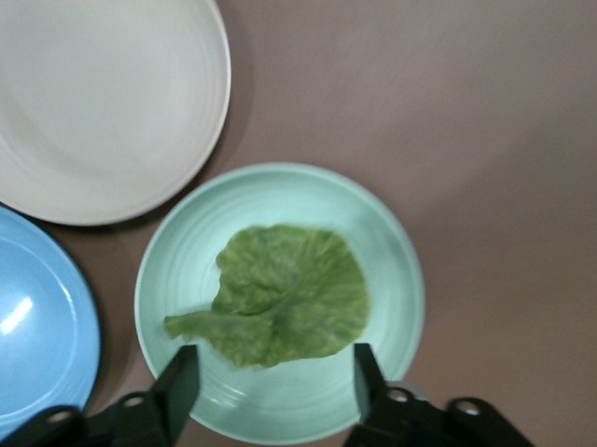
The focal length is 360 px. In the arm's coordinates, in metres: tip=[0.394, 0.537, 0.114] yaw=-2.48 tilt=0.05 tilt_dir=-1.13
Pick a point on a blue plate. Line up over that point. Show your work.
Blue plate: at (48, 317)
Going straight down, the gripper lands at: (283, 299)
Offset right in the picture ≈ -0.174 m
Offset up in the picture ≈ -0.014 m
Picture right, in the arm's axes = (cos(yaw), sin(yaw)) = (cos(-2.48), sin(-2.48)) = (-0.789, -0.614)
Picture up, in the arm's axes = (-sin(yaw), cos(yaw)) = (0.614, -0.789)
Move = offset right × picture right + offset up × picture up = -0.174 × (-0.789, -0.614) + (-0.014) × (0.614, -0.789) = (0.129, 0.118) m
Target = tip + move = (0.394, 0.537) + (0.129, 0.118) = (0.523, 0.655) m
Length of the move = √(0.129² + 0.118²) = 0.175 m
Already lined up (within 0.02 m)? 0.175 ≥ 0.02, so no
